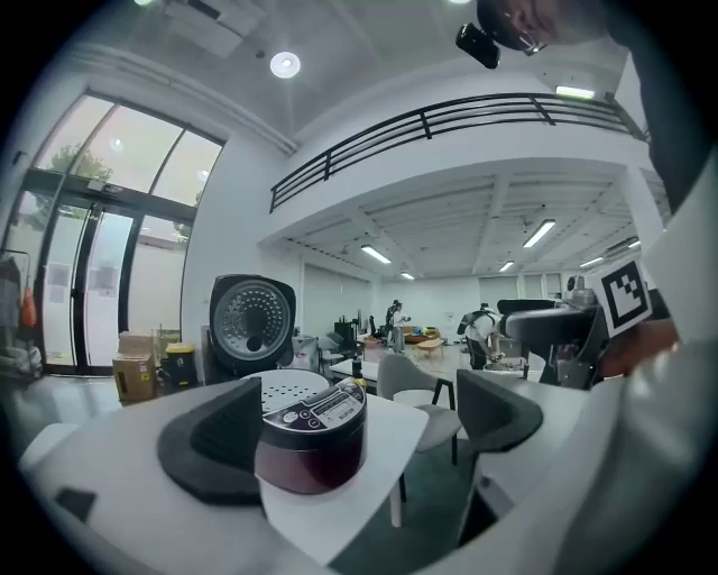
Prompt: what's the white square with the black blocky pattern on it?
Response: a printed fiducial marker

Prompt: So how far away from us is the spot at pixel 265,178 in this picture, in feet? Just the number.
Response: 10

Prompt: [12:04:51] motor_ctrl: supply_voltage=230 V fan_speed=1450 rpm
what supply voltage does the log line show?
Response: the log line shows a supply voltage of 230 V.

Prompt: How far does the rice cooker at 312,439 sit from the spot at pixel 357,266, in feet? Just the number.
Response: 18

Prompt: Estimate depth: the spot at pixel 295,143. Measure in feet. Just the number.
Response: 10

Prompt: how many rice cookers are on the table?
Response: just one

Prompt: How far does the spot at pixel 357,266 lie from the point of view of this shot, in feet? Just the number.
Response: 19

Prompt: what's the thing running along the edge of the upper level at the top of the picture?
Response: it's a dark metal railing.

